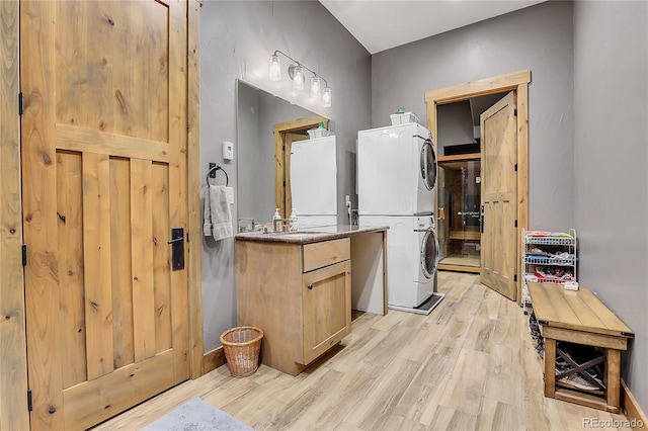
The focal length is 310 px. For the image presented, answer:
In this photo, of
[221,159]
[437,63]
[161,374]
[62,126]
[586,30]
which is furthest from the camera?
[437,63]

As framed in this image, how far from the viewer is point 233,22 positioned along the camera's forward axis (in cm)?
215

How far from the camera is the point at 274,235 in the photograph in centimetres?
215

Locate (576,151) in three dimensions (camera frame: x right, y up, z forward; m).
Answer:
(2.39, 0.61, 2.95)

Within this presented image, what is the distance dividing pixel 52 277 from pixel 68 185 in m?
0.42

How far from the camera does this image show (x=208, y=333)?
199 centimetres

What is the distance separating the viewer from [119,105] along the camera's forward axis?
1600 millimetres

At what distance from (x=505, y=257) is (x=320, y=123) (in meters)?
2.57

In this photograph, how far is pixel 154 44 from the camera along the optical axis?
1.74 meters

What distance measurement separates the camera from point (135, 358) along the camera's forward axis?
165cm

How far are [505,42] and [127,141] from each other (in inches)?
150

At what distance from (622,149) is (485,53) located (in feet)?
7.58

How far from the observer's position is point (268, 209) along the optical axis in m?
2.45

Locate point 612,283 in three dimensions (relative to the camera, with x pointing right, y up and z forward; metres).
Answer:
(1.73, -0.41, 1.88)

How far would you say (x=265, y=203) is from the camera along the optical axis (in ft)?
7.96

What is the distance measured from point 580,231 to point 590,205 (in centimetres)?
49

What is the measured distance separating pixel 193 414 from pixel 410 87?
156 inches

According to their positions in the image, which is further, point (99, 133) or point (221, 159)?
point (221, 159)

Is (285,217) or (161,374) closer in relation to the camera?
(161,374)

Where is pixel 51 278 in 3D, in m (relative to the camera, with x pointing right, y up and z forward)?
(-1.19, -0.28, 1.37)

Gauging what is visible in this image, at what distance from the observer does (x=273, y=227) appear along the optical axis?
2500 mm

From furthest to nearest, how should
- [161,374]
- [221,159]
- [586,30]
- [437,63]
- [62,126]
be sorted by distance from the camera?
[437,63] > [586,30] > [221,159] > [161,374] > [62,126]

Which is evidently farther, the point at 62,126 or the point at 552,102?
the point at 552,102
